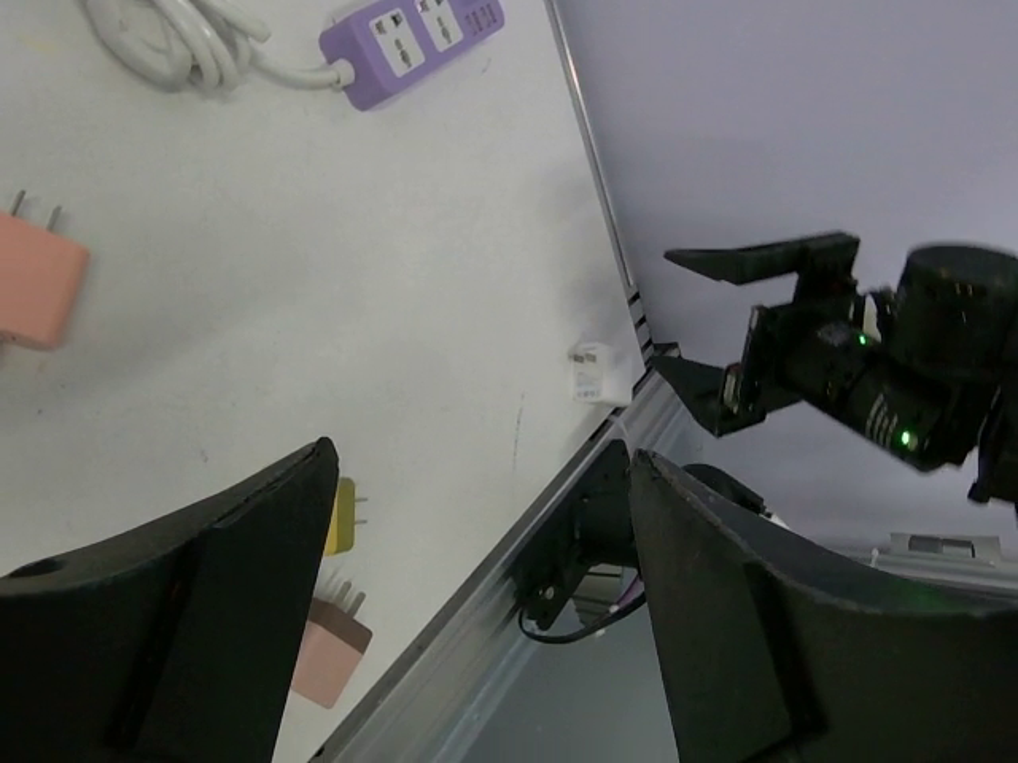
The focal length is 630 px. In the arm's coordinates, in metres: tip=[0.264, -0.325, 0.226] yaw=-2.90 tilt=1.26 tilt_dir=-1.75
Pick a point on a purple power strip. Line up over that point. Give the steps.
Purple power strip: pixel (393, 40)
Spot straight below the gripper: (121, 468)
Error right in the picture ≈ 0.105 m
Error up in the picture ≈ 0.264 m
Picture right, in the arm's axes = (cos(yaw), sin(yaw)) = (cos(-2.90), sin(-2.90)) = (-0.971, -0.239)
Picture up, in the arm's axes = (-sin(yaw), cos(yaw)) = (0.239, -0.971)
Move = error right × picture right + error up × picture up = 0.105 × (-0.971, -0.239) + 0.264 × (0.239, -0.971) = (-0.039, -0.281) m
New position = tip + move = (0.264, -0.325) + (-0.039, -0.281) = (0.225, -0.606) m
Distance to move = √((-0.039)² + (-0.281)²) = 0.284 m
Lined up to begin with (within 0.02 m)? 0.284 ≥ 0.02, so no
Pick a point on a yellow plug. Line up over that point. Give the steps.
Yellow plug: pixel (347, 515)
Spot straight below the gripper: (121, 468)
Error right in the picture ≈ 0.108 m
Error up in the picture ≈ -0.021 m
Picture right, in the arm's axes = (cos(yaw), sin(yaw)) = (cos(-2.90), sin(-2.90)) = (-0.971, -0.239)
Picture up, in the arm's axes = (-sin(yaw), cos(yaw)) = (0.239, -0.971)
Move = error right × picture right + error up × picture up = 0.108 × (-0.971, -0.239) + (-0.021) × (0.239, -0.971) = (-0.110, -0.005) m
New position = tip + move = (0.264, -0.325) + (-0.110, -0.005) = (0.154, -0.330) m
Distance to move = √((-0.110)² + (-0.005)²) = 0.110 m
Lined up to begin with (within 0.02 m)? 0.110 ≥ 0.02, so no
